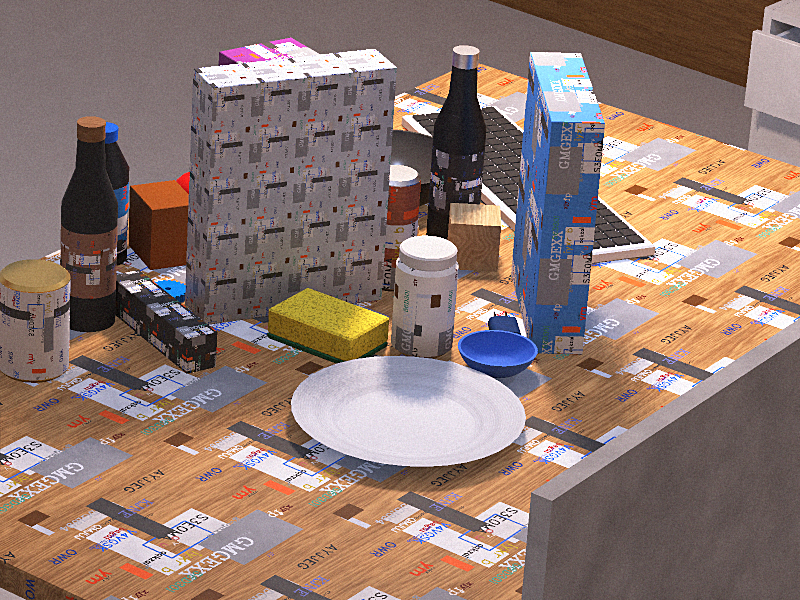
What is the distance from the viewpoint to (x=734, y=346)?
3.431m

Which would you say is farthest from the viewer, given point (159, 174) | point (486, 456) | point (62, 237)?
point (159, 174)

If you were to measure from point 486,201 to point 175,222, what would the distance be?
1.376ft

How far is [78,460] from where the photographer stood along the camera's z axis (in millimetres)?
3111

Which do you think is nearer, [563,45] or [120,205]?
[120,205]

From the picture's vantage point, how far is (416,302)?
332.2 centimetres

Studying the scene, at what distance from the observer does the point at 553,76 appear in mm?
3381

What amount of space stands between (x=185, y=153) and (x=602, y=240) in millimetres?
2386

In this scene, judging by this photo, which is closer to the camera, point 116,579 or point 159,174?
point 116,579

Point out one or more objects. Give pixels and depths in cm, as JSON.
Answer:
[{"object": "can", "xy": [34, 320], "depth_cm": 321.7}]

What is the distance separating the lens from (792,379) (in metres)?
2.793

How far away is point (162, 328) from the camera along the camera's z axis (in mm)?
3316

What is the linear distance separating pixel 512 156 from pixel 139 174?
2076 millimetres

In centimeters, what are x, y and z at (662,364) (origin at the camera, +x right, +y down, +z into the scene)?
(28.2, 6.9, 338.1)

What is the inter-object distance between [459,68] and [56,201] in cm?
224.7

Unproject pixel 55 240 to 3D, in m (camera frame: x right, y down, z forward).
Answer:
(-0.605, -0.104, 5.529)

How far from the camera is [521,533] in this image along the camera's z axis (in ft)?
9.959

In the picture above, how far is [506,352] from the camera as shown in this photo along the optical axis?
3.365 m
